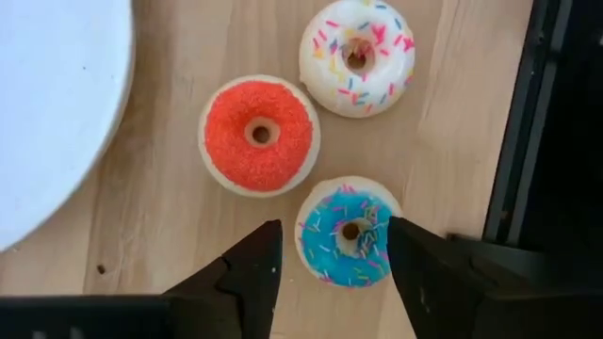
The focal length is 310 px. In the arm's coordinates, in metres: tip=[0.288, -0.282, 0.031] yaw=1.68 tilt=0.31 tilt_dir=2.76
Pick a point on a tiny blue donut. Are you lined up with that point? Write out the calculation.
Tiny blue donut: pixel (349, 208)
Spot straight below the gripper: (320, 213)
Offset right in the image ≈ 0.012 m
Offset up in the image ≈ 0.003 m
Image right, in the arm's axes = (cos(yaw), sin(yaw)) = (cos(1.68), sin(1.68)) = (-0.109, 0.994)
Image up, in the arm's axes = (-sin(yaw), cos(yaw)) = (-0.994, -0.109)
Move = offset right × image right + offset up × image up = 0.012 × (-0.109, 0.994) + 0.003 × (-0.994, -0.109) = (-0.004, 0.012) m
Goal = tip + move = (0.288, -0.282) + (-0.004, 0.012) = (0.284, -0.270) m
Distance to move = √((-0.004)² + 0.012²) = 0.013 m
Lined up (within 0.02 m)? 0.013 < 0.02, so yes
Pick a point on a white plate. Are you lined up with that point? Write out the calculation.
White plate: pixel (66, 37)
Spot straight below the gripper: (320, 213)
Offset right in the image ≈ -0.104 m
Offset up in the image ≈ 0.075 m
Image right, in the arm's axes = (cos(yaw), sin(yaw)) = (cos(1.68), sin(1.68)) = (-0.109, 0.994)
Image up, in the arm's axes = (-sin(yaw), cos(yaw)) = (-0.994, -0.109)
Move = offset right × image right + offset up × image up = -0.104 × (-0.109, 0.994) + 0.075 × (-0.994, -0.109) = (-0.063, -0.112) m
Goal = tip + move = (0.288, -0.282) + (-0.063, -0.112) = (0.225, -0.394) m
Distance to move = √((-0.063)² + (-0.112)²) = 0.129 m
Lined up (within 0.02 m)? 0.129 ≥ 0.02, so no
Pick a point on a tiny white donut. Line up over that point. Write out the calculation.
Tiny white donut: pixel (356, 47)
Spot straight below the gripper: (320, 213)
Offset right in the image ≈ 0.016 m
Offset up in the image ≈ 0.071 m
Image right, in the arm's axes = (cos(yaw), sin(yaw)) = (cos(1.68), sin(1.68)) = (-0.109, 0.994)
Image up, in the arm's axes = (-sin(yaw), cos(yaw)) = (-0.994, -0.109)
Move = offset right × image right + offset up × image up = 0.016 × (-0.109, 0.994) + 0.071 × (-0.994, -0.109) = (-0.072, 0.008) m
Goal = tip + move = (0.288, -0.282) + (-0.072, 0.008) = (0.216, -0.274) m
Distance to move = √((-0.072)² + 0.008²) = 0.072 m
Already lined up (within 0.02 m)? 0.072 ≥ 0.02, so no
